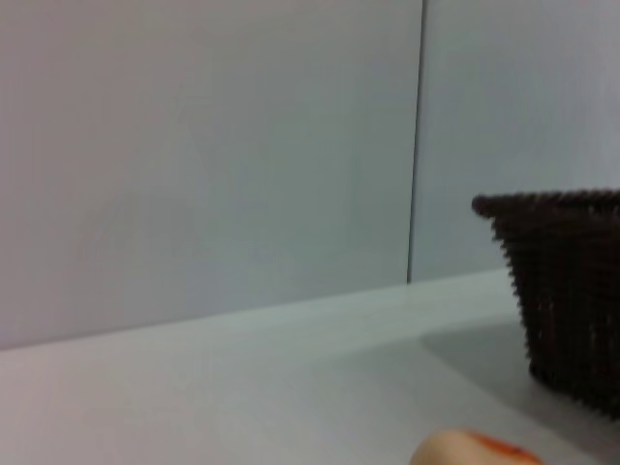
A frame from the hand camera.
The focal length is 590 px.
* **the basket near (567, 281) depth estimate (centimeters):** 41.2
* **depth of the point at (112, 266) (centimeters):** 52.3
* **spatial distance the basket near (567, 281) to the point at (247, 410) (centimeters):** 23.9
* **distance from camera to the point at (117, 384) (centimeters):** 44.6
